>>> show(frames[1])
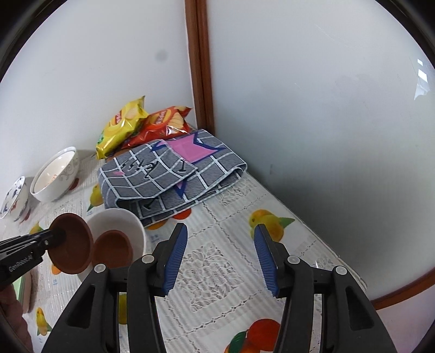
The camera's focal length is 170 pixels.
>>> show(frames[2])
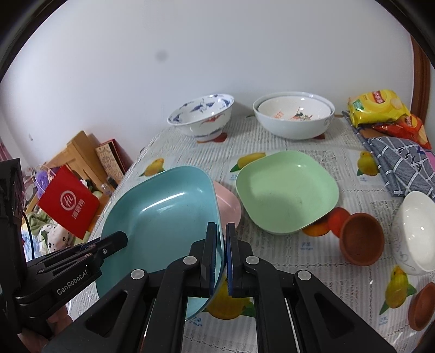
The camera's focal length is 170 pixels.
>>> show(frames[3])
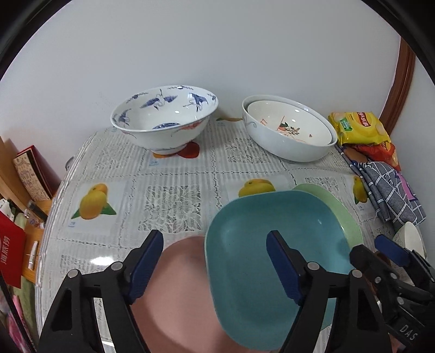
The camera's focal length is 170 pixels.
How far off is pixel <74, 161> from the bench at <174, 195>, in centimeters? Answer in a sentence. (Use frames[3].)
The distance of the bench at <174, 195> from pixel <74, 161> is about 25.3 centimeters.
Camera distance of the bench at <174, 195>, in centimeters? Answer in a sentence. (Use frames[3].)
The depth of the bench at <174, 195> is 22.4 centimeters.
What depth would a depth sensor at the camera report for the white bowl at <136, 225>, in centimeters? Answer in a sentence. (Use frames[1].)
The white bowl at <136, 225> is at a depth of 19.3 centimeters.
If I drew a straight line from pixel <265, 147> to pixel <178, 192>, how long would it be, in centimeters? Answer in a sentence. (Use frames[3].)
Pixel <178, 192> lies at a distance from pixel <265, 147> of about 15.8 centimeters.
